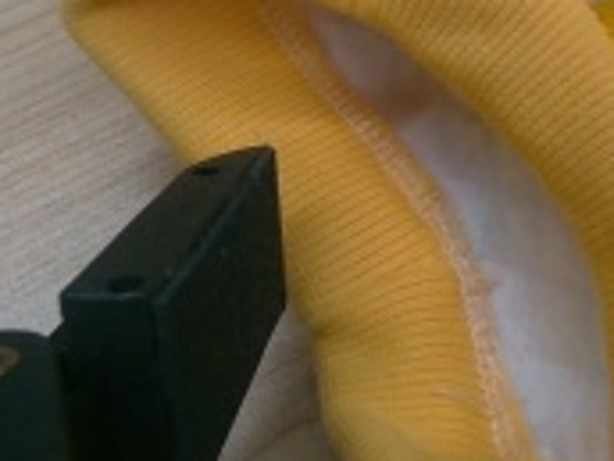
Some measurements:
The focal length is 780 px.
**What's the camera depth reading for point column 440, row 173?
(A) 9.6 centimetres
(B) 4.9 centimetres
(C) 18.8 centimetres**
(A)

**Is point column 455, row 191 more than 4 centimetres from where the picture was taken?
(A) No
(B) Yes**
(B)

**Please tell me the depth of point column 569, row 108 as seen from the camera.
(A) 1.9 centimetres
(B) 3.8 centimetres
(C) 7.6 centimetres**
(C)

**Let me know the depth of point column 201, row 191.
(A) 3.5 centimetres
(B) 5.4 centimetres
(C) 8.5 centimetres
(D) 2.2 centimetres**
(C)

